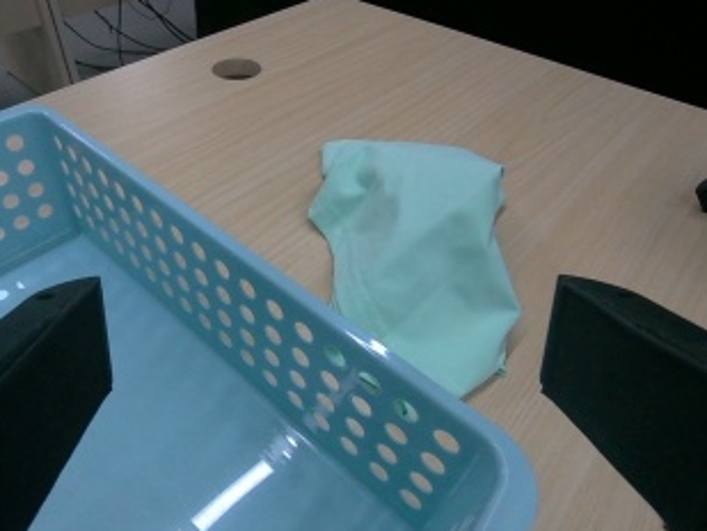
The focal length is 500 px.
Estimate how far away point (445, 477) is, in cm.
16.5
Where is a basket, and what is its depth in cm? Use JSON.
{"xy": [271, 429], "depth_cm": 22.8}
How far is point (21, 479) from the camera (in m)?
0.07
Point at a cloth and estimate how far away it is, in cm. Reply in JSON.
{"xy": [408, 202], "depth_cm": 26.5}
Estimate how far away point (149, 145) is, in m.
0.39
